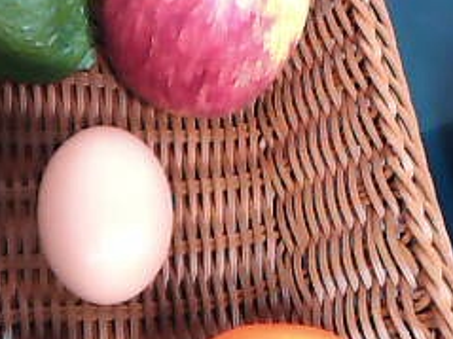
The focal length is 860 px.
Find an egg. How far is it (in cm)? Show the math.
Position in the image: (103, 192)
Opposite edges: (105, 127), (105, 303)
Size in pixels = 303 - 127 = 176 px
Actual size ≈ 5.7 cm
Distance from the camera = focal length × actual size / size in pixels = 860 × 5.7 / 176 = 27.9 cm
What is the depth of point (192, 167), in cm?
32.3
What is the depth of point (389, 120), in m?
0.292
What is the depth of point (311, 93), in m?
0.322
